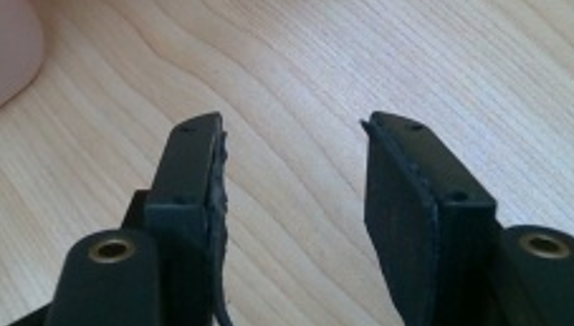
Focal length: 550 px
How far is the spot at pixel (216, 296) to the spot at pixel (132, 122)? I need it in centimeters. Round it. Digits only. 13
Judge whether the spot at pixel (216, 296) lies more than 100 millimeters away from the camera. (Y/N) N
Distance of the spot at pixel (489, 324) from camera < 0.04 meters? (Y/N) N
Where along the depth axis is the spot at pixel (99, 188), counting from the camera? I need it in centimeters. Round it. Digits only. 19
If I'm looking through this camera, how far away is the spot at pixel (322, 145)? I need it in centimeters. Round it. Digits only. 19
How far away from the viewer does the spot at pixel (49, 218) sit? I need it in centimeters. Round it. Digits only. 18
